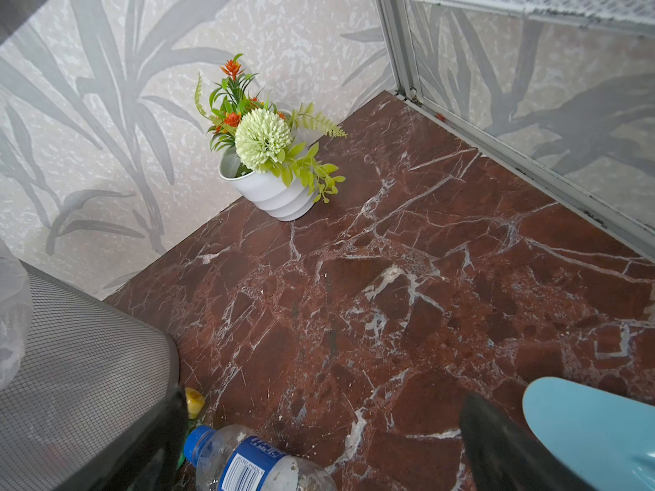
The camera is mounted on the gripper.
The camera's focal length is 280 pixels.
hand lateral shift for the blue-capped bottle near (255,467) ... left 5.1 cm
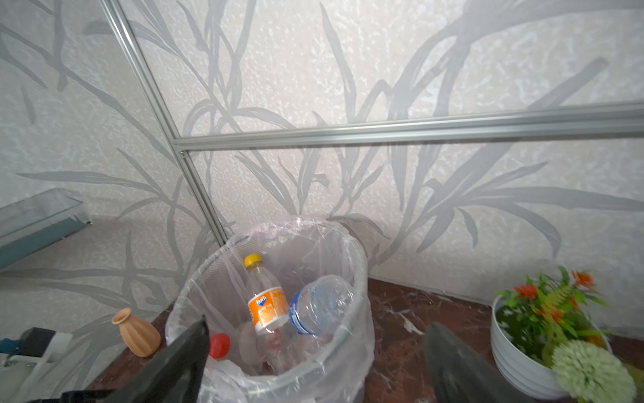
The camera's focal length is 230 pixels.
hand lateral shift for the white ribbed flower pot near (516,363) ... right 31.1 cm
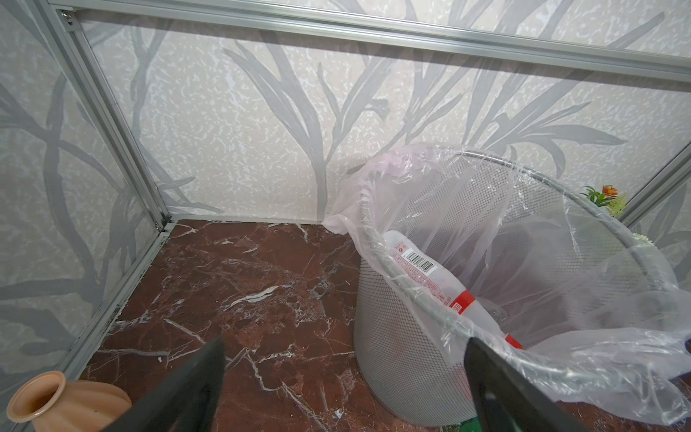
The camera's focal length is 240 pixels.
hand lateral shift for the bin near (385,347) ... right 5.0 cm
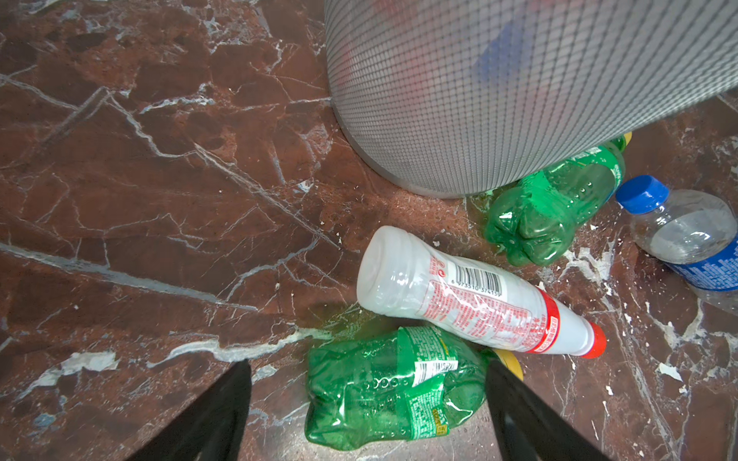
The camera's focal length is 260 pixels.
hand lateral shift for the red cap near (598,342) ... right 18.5 cm
